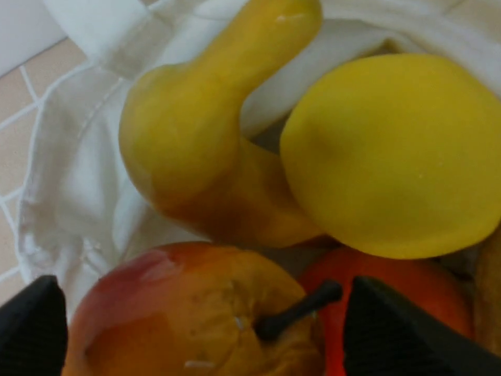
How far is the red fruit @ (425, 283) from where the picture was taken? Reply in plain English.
Roughly 158 millimeters from the viewpoint.
